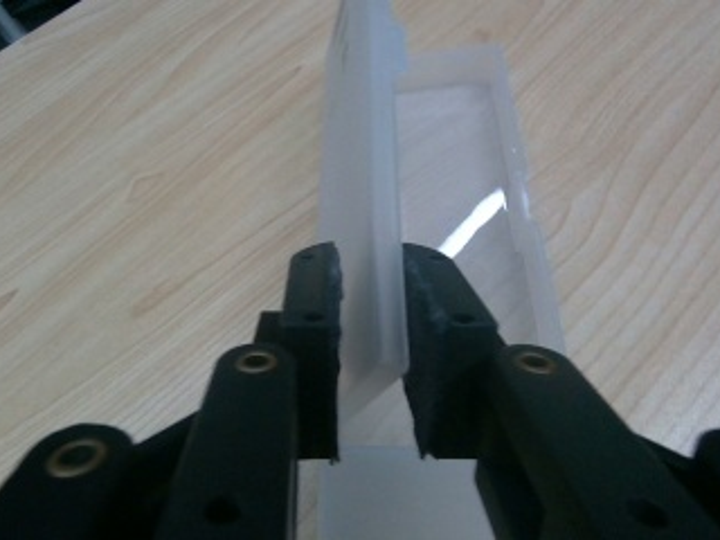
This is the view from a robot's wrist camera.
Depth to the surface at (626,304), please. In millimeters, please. 171
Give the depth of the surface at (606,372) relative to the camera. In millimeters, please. 160
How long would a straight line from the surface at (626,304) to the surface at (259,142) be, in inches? 6.5
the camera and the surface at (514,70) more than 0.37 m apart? no
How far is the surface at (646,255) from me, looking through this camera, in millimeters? 179
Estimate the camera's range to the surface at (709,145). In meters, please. 0.198
